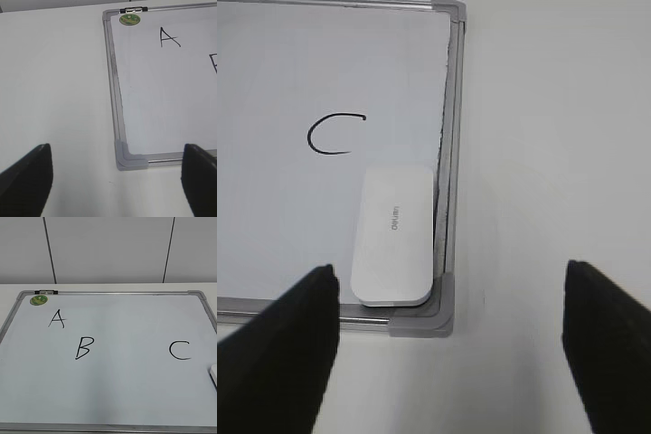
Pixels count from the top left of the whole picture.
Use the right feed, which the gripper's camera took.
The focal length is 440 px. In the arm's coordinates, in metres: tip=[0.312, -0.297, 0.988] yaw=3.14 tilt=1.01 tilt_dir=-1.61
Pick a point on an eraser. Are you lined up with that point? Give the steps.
Eraser: pixel (393, 235)
Spot straight below the gripper: (429, 419)
Offset right in the picture ≈ -0.033 m
Offset up in the picture ≈ 0.147 m
Picture right, in the arm's axes = (cos(yaw), sin(yaw)) = (cos(3.14), sin(3.14)) = (-1.000, 0.002)
Picture up, in the arm's axes = (-sin(yaw), cos(yaw)) = (-0.002, -1.000)
Move = offset right · picture right + offset up · picture up = -0.033 · (-1.000, 0.002) + 0.147 · (-0.002, -1.000) = (0.033, -0.147) m
Goal = tip + move = (0.312, -0.297) + (0.033, -0.147) = (0.345, -0.444) m
Distance to move = √(0.033² + (-0.147)²) = 0.151 m
Lined up (within 0.02 m)? 0.151 ≥ 0.02, so no
